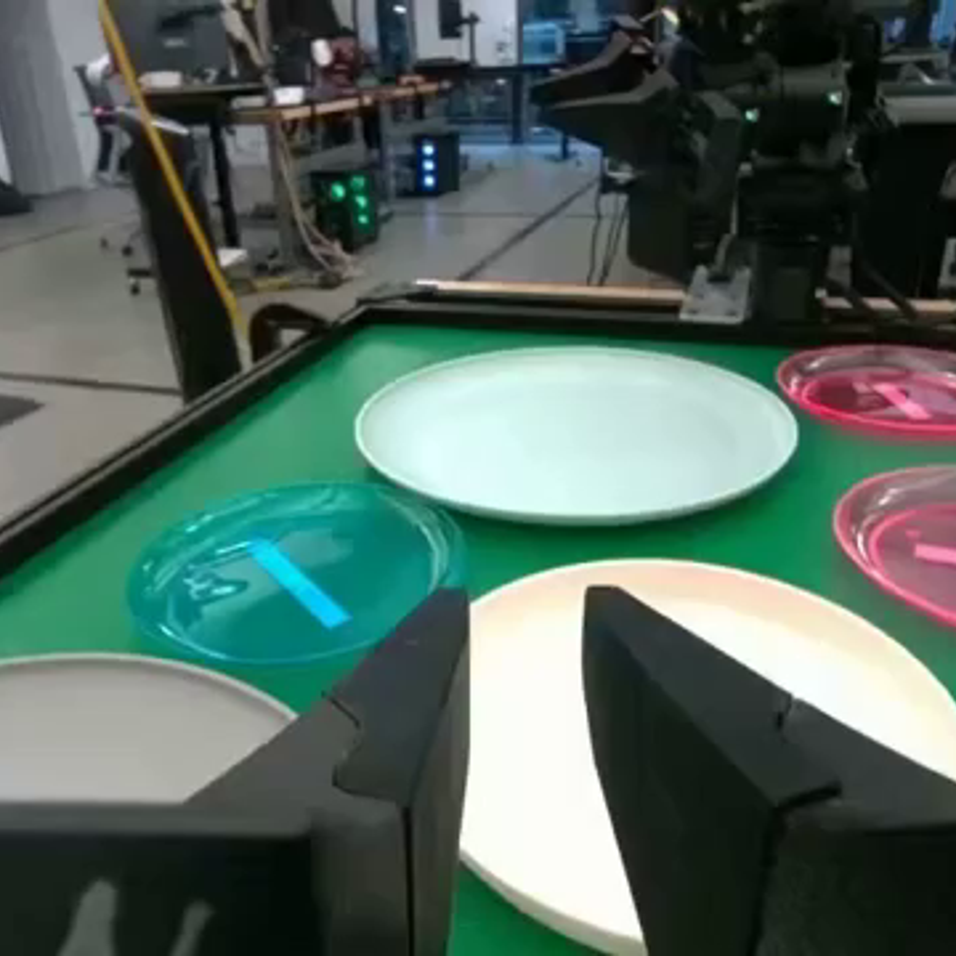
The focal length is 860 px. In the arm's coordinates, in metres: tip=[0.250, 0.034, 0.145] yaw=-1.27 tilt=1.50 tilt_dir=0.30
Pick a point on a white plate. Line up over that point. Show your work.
White plate: pixel (824, 681)
Spot straight below the gripper: below the image
Error right in the image ~ 0.125 m
Error up in the image ~ 0.170 m
Image right, in the arm's axes = (cos(yaw), sin(yaw)) = (cos(-1.27), sin(-1.27)) = (0.296, -0.955)
Image up, in the arm's axes = (-sin(yaw), cos(yaw)) = (0.955, 0.296)
Move = error right * image right + error up * image up = 0.125 * (0.296, -0.955) + 0.170 * (0.955, 0.296) = (0.199, -0.069) m
Goal = tip + move = (0.250, 0.034) + (0.199, -0.069) = (0.449, -0.035) m
Distance to move = sqrt(0.199**2 + (-0.069)**2) = 0.211 m
Lined up to begin with (within 0.02 m)? 0.211 >= 0.02, so no
